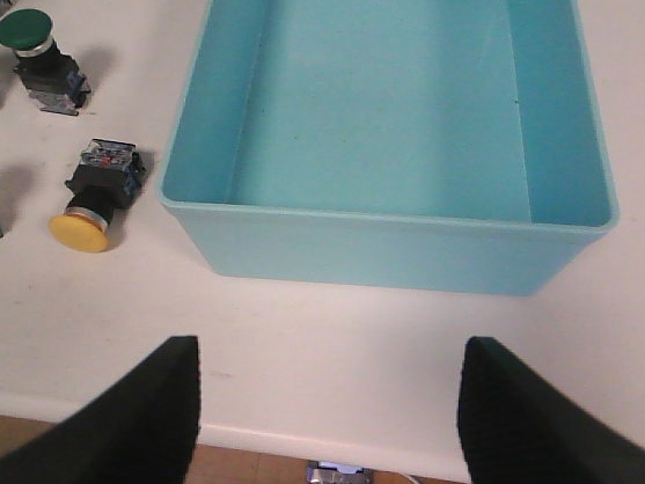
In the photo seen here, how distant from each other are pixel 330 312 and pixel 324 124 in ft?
0.509

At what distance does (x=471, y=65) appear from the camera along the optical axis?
0.474m

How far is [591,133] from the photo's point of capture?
12.35 inches

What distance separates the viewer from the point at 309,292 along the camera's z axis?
0.384 meters

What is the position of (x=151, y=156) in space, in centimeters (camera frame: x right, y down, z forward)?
(-13.1, -6.5, 43.9)

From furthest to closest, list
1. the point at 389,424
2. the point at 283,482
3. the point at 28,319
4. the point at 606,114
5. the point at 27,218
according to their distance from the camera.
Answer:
the point at 283,482 → the point at 606,114 → the point at 27,218 → the point at 28,319 → the point at 389,424

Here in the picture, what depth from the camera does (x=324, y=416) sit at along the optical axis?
13.57 inches

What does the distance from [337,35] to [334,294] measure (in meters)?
0.242

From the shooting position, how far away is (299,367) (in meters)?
0.359

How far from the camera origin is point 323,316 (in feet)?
1.231

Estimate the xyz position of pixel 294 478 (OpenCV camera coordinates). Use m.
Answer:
(-0.052, 0.444, 1.077)

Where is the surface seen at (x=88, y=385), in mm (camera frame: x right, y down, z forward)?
(-143, 88, 354)

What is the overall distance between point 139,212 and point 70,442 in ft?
1.167

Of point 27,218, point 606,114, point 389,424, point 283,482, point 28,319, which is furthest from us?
point 283,482

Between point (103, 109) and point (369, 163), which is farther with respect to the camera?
point (103, 109)

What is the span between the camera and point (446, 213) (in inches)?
15.93

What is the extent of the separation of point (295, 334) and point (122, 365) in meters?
0.110

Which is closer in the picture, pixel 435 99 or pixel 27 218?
pixel 27 218

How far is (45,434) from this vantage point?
3.05 inches

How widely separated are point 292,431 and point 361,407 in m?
0.044

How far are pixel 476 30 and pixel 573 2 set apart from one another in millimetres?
140

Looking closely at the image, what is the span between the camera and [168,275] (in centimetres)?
39.0

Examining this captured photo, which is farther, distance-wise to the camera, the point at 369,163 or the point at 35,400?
the point at 369,163
